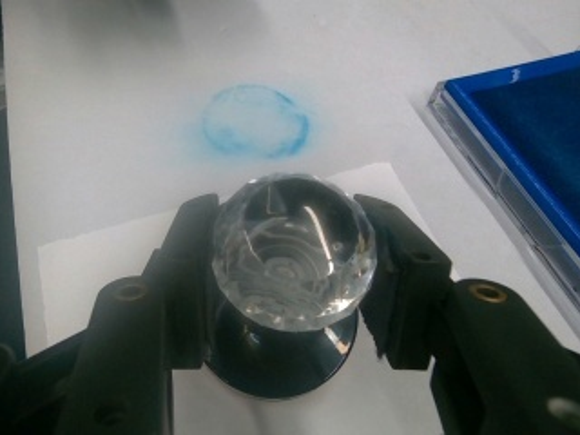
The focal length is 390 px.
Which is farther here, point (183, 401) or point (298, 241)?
point (183, 401)

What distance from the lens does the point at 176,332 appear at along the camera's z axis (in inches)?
3.04

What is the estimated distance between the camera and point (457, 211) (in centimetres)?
16.9

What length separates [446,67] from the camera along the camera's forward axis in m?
0.214

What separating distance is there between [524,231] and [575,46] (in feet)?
0.454

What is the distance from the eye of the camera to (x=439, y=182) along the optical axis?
0.176 meters

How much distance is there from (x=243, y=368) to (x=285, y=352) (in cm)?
1.1

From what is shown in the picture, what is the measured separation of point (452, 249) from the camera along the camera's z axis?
160 mm

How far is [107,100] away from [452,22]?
19.5 cm

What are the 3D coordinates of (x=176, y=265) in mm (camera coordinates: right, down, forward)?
(-22, 9, 75)

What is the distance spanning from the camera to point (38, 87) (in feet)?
0.576

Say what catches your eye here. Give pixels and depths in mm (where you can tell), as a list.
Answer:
- white paper sheet (95, 260): 139 mm
- clear faceted knob (292, 245)

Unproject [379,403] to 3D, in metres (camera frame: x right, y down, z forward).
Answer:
(0.028, 0.059, 0.128)

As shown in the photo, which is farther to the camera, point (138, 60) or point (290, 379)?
point (138, 60)

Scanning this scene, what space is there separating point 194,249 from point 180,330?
0.055 ft

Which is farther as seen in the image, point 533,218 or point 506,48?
point 506,48

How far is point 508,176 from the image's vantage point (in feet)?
0.551

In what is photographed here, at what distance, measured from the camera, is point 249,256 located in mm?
84
